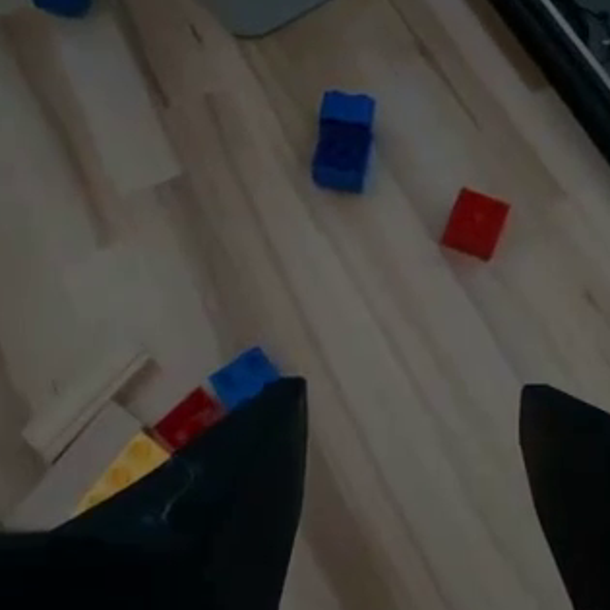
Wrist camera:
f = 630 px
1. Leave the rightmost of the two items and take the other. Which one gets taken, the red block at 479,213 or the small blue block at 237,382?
the small blue block
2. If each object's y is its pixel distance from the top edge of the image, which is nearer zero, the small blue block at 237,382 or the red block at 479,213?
the red block
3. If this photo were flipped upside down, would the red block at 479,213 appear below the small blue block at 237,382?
yes
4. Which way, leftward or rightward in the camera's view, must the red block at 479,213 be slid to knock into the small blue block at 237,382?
leftward
